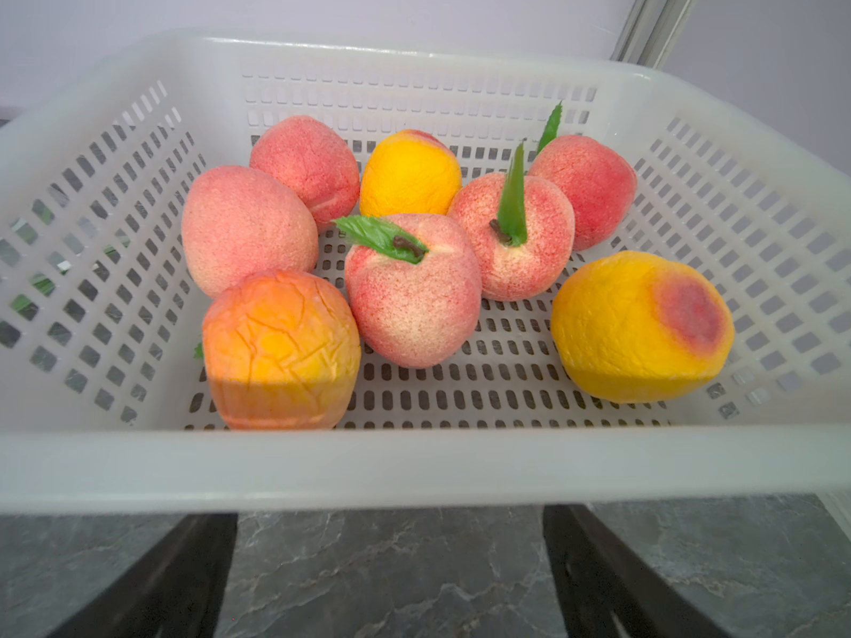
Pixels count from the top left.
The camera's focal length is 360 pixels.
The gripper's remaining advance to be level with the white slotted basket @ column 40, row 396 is 3.1 cm.
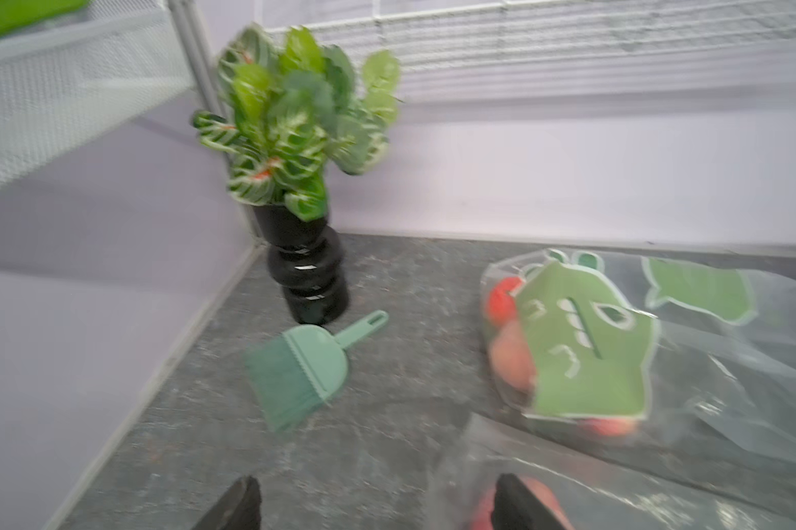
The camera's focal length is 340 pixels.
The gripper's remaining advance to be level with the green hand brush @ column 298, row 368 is 28.8 cm.
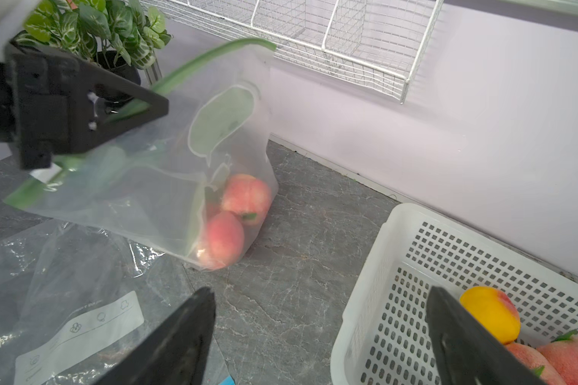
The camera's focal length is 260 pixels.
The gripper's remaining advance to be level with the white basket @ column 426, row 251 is 25.1 cm.
